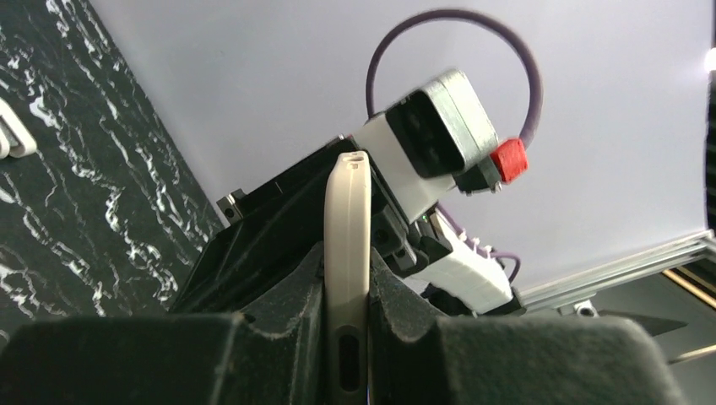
1. camera to the cream case @ (347, 229) distance pls
In centimetres, please. Just the number.
10.1
2. Do you think the spot at pixel (455, 294) or the spot at pixel (362, 284) is closer to the camera?
spot at pixel (362, 284)
3. Compute the depth of the spot at pixel (105, 79) in camera coordinates. In centimetres, please. Just the number.
57.2
4. From the camera, how far is the spot at pixel (360, 204) (centimetres)? Just the number.
10.4
5. Need depth of the spot at pixel (41, 191) from the camera. In centimetres, please. Just the number.
39.9
6. What's the camera's distance to the spot at pixel (422, 78) (centimetres)? Just the number.
66.8
